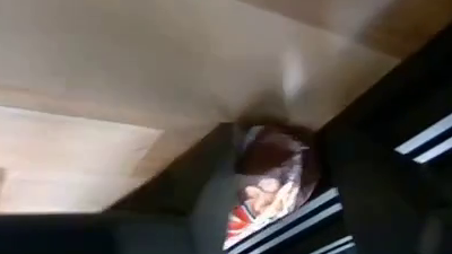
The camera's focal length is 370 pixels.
Question: Would choosing the black rail at (427,115) be an error if the request was for whichever of the black rail at (427,115) and the red-brown candy bar at (269,178) is further right in the image?
Answer: No

Question: Which side of the black rail at (427,115) is the midpoint between the red-brown candy bar at (269,178) and the black rail at (427,115), right or left?
Answer: Left

